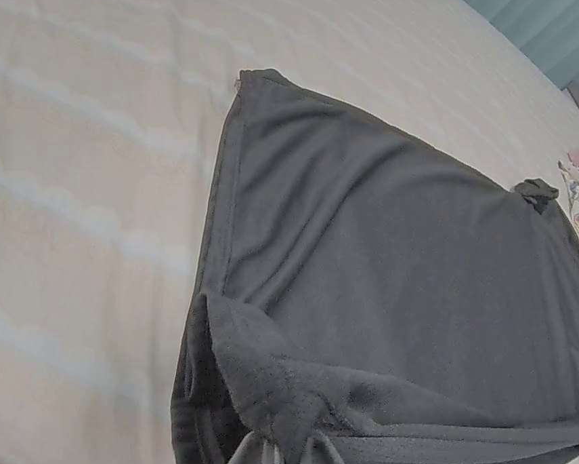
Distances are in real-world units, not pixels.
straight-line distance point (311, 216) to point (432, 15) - 728 millimeters
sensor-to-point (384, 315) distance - 250 millimeters
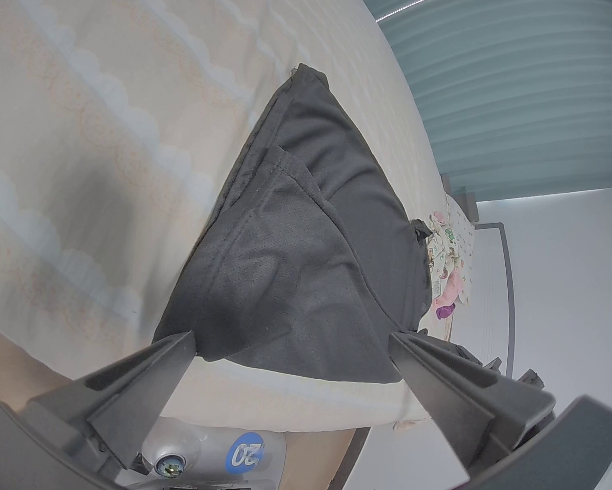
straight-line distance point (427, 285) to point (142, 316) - 619 millimeters
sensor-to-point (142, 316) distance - 88 millimeters
